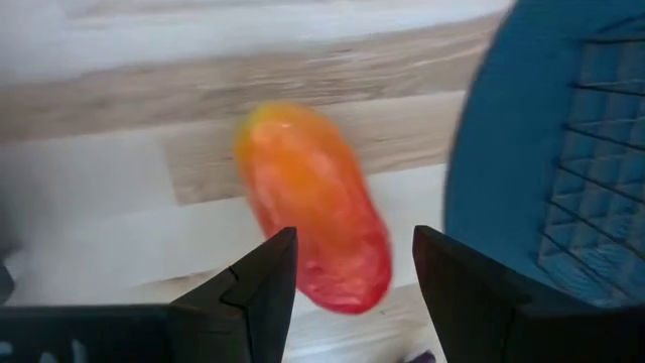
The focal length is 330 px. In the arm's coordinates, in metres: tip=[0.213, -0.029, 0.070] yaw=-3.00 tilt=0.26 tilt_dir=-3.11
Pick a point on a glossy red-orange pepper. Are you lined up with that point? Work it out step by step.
Glossy red-orange pepper: pixel (307, 195)
Where the gripper would land: (325, 195)
Gap right in the image: about -0.007 m
Gap up in the image: about 0.001 m
Image right, in the arm's axes = (cos(yaw), sin(yaw)) = (cos(-3.00), sin(-3.00)) = (-0.990, -0.141)
Image up, in the arm's axes = (-sin(yaw), cos(yaw)) = (0.141, -0.990)
Move = gap right * image right + gap up * image up = -0.007 * (-0.990, -0.141) + 0.001 * (0.141, -0.990) = (0.007, 0.000) m
New position = tip + move = (0.213, -0.029) + (0.007, 0.000) = (0.220, -0.029) m
Length of the move = sqrt(0.007^2 + 0.000^2) = 0.007 m
Lined up (within 0.02 m)? 0.007 < 0.02, so yes
